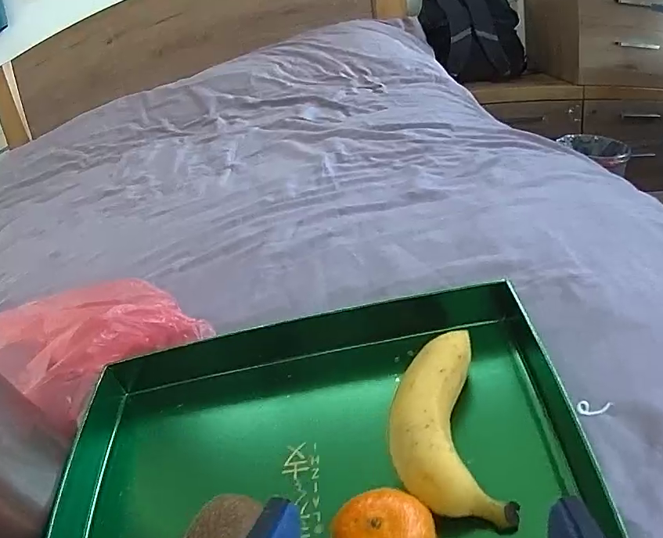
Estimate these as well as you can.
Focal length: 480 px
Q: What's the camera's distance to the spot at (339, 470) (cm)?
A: That's 24.4 centimetres.
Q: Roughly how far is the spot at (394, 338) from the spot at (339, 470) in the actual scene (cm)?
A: Roughly 10.6 centimetres in a straight line.
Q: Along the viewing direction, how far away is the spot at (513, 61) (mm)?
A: The spot at (513, 61) sits about 1462 millimetres away.
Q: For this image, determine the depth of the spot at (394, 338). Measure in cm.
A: The depth is 32.2 centimetres.
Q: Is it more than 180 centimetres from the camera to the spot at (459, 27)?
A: no
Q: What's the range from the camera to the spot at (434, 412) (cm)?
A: About 22.7 centimetres.
